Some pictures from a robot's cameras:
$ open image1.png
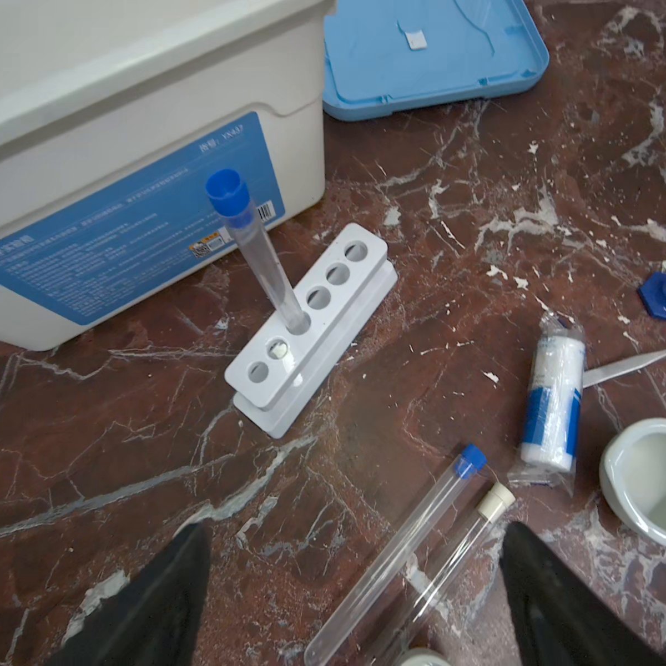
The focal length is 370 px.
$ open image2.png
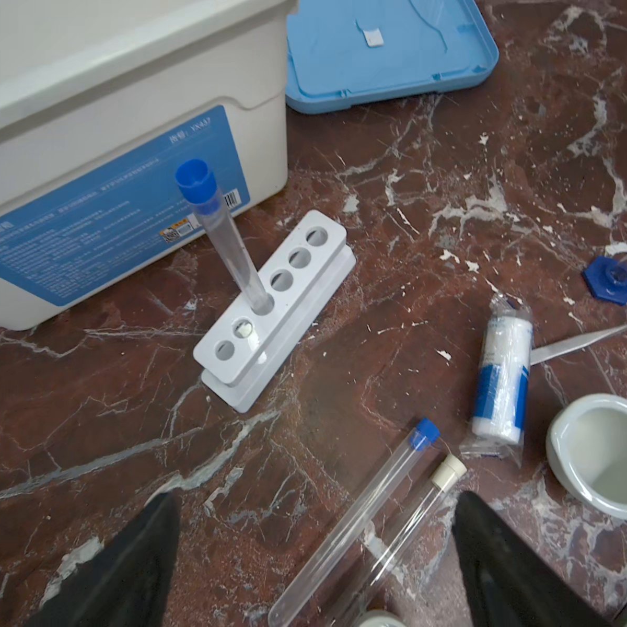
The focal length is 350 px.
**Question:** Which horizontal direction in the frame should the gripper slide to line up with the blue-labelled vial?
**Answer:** right

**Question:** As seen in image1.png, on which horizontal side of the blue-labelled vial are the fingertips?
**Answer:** left

